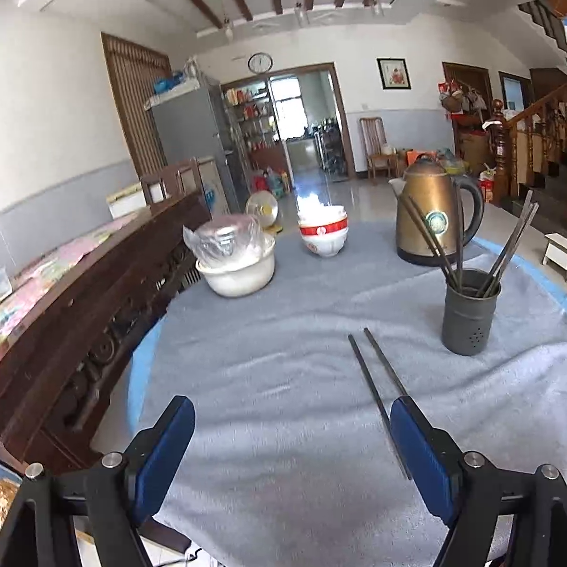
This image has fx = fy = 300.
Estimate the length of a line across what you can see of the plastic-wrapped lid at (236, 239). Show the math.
Physical size ≈ 15.0 cm
Endpoints: (192, 251), (263, 233)
Size in the image = √((263 − 192)² + (251 − 233)²) = 73 px
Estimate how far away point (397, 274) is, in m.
0.567
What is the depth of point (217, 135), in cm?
237.1
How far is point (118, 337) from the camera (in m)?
0.520
